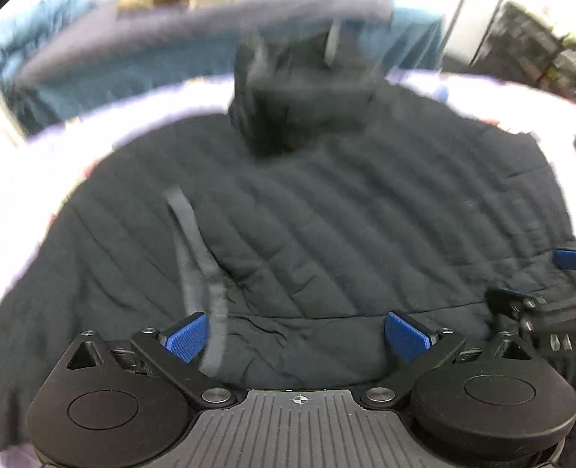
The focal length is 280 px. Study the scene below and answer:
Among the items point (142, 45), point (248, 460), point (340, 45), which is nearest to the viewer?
point (248, 460)

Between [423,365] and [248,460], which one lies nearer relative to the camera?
[248,460]

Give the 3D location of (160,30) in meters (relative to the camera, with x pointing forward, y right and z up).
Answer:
(0.505, -0.315, 0.510)

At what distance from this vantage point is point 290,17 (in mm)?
480

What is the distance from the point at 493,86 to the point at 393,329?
1.535ft

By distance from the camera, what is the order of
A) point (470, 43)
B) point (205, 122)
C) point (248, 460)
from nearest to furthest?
point (248, 460)
point (205, 122)
point (470, 43)

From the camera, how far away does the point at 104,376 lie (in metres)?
0.057

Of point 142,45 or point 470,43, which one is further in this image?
point 470,43

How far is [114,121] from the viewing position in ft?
0.946

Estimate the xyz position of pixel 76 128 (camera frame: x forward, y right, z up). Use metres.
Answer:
(0.291, -0.299, 0.154)

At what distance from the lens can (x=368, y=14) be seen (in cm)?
45.9

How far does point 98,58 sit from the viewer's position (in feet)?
1.796

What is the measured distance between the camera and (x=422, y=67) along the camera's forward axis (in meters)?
0.667

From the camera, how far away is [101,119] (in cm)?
29.4

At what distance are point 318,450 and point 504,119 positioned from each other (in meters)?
0.436

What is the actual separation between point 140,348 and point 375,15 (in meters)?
0.700

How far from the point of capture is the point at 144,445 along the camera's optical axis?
1.50 inches

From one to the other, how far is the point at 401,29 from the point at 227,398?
0.767m

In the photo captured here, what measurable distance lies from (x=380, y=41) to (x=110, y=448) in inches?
30.19

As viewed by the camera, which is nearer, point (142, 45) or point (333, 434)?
point (333, 434)

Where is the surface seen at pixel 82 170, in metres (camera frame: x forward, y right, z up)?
(0.249, -0.233, 0.075)

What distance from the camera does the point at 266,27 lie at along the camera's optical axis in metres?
0.506
